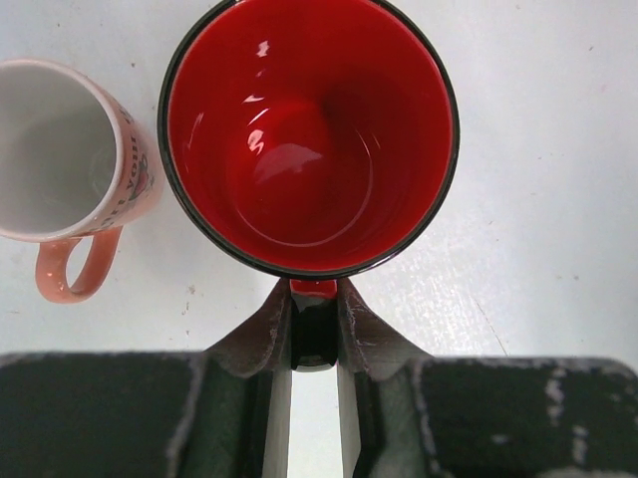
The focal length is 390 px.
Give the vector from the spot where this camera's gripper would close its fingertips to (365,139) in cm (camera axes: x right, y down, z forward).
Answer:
(2.0, -6.1, 1.4)

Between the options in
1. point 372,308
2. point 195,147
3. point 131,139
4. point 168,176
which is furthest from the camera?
point 372,308

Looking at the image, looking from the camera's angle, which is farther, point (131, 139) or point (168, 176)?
point (131, 139)

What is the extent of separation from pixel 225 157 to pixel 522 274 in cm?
20.5

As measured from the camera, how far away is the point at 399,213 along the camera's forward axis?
135 millimetres

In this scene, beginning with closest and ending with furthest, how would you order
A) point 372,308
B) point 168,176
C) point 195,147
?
point 168,176, point 195,147, point 372,308

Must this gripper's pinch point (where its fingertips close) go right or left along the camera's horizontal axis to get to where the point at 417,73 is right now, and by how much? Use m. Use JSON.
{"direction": "right", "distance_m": 0.032}

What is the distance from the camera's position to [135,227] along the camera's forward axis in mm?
235

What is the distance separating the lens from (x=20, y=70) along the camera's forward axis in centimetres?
14.8

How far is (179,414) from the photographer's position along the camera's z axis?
3.4cm

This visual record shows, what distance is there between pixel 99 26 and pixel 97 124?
0.237 feet

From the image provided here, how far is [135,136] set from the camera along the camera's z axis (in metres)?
0.162

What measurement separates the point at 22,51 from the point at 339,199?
0.697 feet

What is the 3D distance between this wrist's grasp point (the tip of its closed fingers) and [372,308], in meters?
0.107

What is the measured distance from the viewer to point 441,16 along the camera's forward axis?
0.795 feet

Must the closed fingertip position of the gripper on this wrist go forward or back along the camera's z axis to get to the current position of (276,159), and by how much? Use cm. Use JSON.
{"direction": "forward", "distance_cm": 2.0}

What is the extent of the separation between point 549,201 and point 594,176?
0.035m

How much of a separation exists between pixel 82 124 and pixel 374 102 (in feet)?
0.494

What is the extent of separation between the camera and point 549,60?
0.249 metres

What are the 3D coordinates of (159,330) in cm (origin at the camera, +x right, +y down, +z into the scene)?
(-10.0, 5.4, 23.8)

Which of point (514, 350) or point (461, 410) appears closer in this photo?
point (461, 410)

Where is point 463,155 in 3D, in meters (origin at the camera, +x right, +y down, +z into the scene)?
(0.090, -0.055, 0.247)

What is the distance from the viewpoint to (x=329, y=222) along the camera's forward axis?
171 millimetres

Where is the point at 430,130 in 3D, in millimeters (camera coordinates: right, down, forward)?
(35, -36, 126)

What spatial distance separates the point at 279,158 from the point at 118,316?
149 millimetres

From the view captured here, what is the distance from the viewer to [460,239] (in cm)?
25.0

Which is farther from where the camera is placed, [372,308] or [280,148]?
[372,308]
